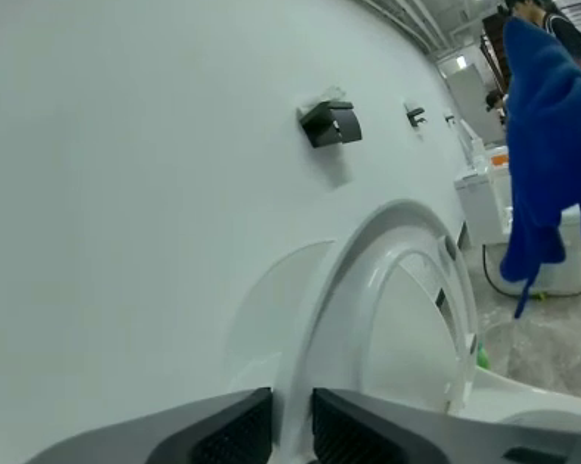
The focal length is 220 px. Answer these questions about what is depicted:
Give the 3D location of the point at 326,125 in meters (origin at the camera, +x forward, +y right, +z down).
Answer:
(0.667, 0.107, -0.325)

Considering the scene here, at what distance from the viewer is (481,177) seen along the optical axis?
0.796 m

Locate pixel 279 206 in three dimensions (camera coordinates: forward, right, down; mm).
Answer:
(577, -28, -65)

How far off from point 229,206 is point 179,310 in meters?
0.246

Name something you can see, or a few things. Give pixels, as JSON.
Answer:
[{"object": "white plastic toilet seat", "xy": [335, 280]}]

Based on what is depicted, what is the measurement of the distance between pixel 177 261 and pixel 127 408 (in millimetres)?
305

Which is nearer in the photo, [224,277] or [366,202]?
[224,277]

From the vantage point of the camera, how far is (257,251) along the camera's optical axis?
51.2cm

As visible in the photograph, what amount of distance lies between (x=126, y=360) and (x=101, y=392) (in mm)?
81

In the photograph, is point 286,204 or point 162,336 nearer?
point 162,336

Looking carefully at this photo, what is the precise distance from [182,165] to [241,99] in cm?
27.5

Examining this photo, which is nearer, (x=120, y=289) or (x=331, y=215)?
(x=120, y=289)

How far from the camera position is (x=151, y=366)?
1.063ft

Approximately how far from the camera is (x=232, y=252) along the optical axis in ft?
1.560

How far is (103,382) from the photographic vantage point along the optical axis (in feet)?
0.878

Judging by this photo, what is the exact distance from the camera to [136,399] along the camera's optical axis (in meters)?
0.287

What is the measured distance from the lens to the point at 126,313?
1.079 feet

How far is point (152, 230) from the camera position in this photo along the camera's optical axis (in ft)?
1.294
